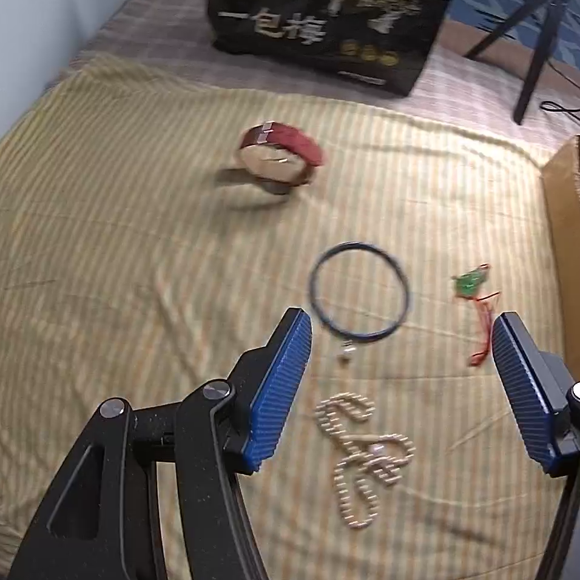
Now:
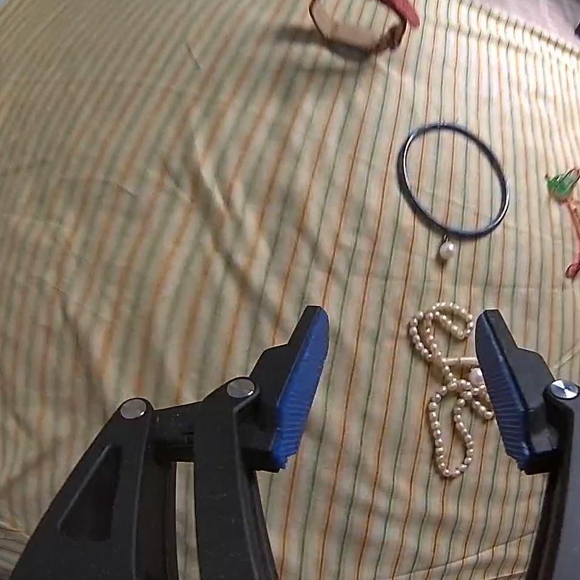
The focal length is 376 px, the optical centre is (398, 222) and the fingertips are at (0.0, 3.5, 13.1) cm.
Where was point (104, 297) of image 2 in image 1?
[100, 381]
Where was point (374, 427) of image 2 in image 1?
[290, 484]
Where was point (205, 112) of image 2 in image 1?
[163, 250]
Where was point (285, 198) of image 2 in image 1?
[221, 316]
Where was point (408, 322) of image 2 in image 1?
[315, 407]
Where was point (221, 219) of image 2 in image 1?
[177, 331]
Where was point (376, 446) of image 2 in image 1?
[292, 499]
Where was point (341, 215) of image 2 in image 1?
[262, 328]
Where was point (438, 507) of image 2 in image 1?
[349, 550]
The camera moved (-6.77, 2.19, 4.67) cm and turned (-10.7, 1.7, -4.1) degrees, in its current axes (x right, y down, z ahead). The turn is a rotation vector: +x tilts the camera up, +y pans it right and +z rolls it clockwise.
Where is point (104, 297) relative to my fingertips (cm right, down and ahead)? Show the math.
Same point in image 1: (100, 381)
Lens distortion: too large to triangulate
Estimated depth ≈ 12.3 cm
Right of the camera ≈ -12.7 cm
Down from the camera ≈ 3.3 cm
From the fingertips = (right, down, depth) - fingertips = (-12.7, 3.3, 12.3) - (0.0, 3.5, 13.1) = (-12.7, -0.2, -0.8) cm
If I closed now, would that point be between the fingertips? no
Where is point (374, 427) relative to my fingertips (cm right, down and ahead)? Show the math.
Same point in image 1: (290, 484)
Lens distortion: too large to triangulate
Estimated depth ≈ 15.0 cm
Right of the camera ≈ -1.1 cm
Down from the camera ≈ 9.2 cm
From the fingertips = (right, down, depth) - fingertips = (-1.1, 9.2, 15.0) - (0.0, 3.5, 13.1) = (-1.1, 5.7, 1.9) cm
If I closed now, would that point be between the fingertips? no
